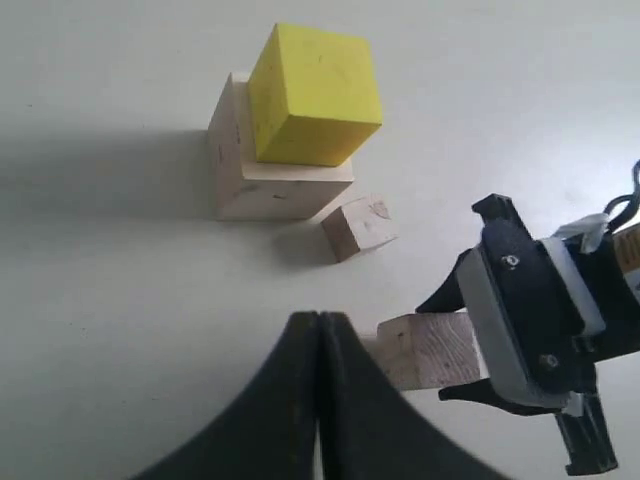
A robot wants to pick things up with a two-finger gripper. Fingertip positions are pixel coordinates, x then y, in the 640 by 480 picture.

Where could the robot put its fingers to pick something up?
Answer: [[337, 277], [355, 186]]

